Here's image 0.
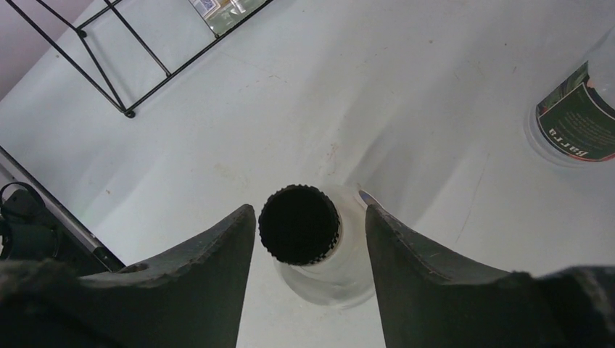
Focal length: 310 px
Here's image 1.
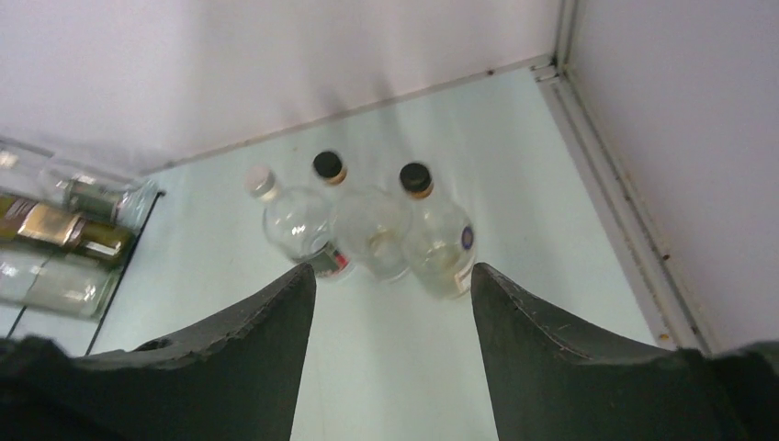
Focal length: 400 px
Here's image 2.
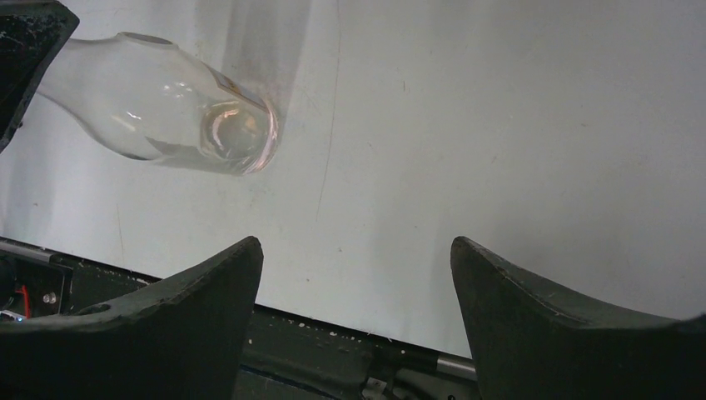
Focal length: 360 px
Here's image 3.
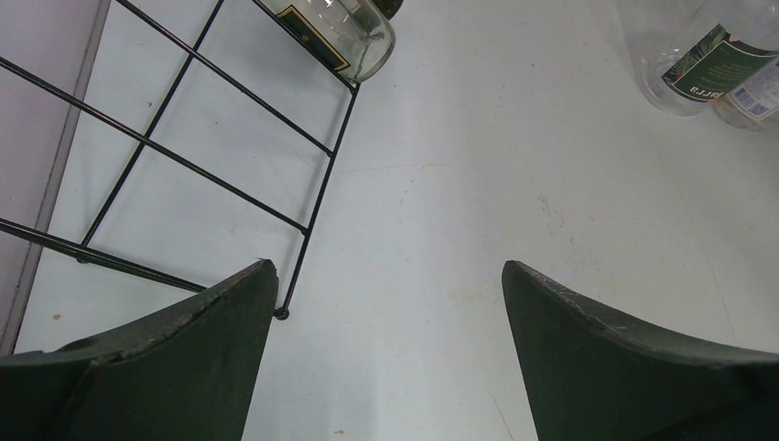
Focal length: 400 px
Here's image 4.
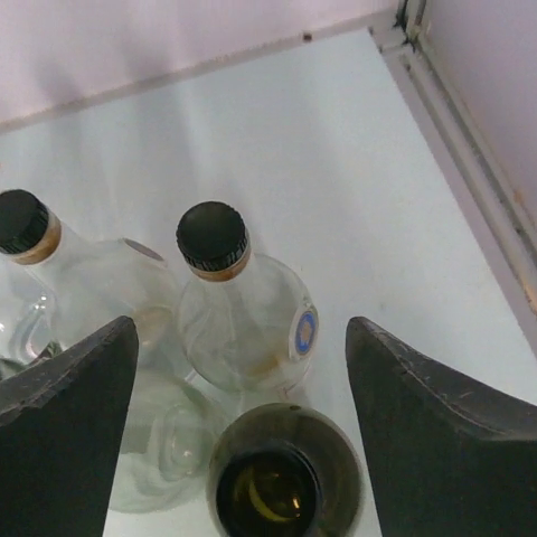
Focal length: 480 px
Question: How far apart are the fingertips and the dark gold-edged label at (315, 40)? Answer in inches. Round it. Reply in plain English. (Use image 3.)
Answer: Around 12 inches to the dark gold-edged label at (315, 40).

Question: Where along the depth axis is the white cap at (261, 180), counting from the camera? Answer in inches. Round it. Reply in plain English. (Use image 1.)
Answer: The white cap at (261, 180) sits about 17 inches away.

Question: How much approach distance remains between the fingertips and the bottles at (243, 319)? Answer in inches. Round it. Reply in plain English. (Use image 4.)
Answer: Looks like 2 inches.

